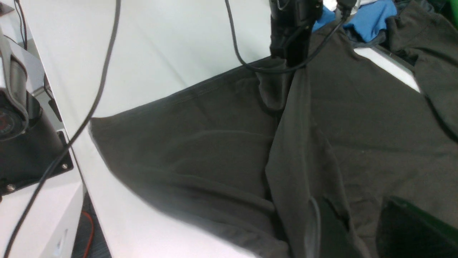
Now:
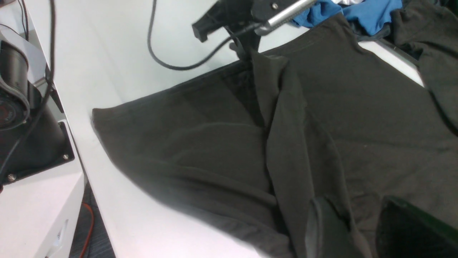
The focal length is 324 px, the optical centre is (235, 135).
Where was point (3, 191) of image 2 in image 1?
[2, 201]
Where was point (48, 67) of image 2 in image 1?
[46, 76]
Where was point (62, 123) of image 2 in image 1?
[61, 132]
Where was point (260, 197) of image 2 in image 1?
[259, 204]
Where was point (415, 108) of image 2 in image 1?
[412, 113]
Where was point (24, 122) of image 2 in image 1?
[23, 132]
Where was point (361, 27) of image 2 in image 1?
[357, 33]
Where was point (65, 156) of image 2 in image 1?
[64, 165]
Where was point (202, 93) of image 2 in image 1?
[200, 101]
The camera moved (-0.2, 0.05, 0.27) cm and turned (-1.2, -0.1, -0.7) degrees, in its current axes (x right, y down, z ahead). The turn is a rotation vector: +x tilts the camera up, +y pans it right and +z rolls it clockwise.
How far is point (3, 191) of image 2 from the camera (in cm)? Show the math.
In image 1: (2, 201)
Lens distortion: small
Without the rotation = (2, 201) rotated by (1.2, 0.1, 0.7) degrees = (3, 191)
Parallax in x = 3 − 3 = 0 px, too small to triangulate
Depth ≈ 42.0 cm
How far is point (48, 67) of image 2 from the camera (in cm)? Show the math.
In image 1: (46, 76)
Lens distortion: small
Without the rotation = (46, 76) rotated by (1.2, 0.1, 0.7) degrees = (47, 67)
Parallax in x = 47 − 48 = -1 px, too small to triangulate
Depth ≈ 58.6 cm
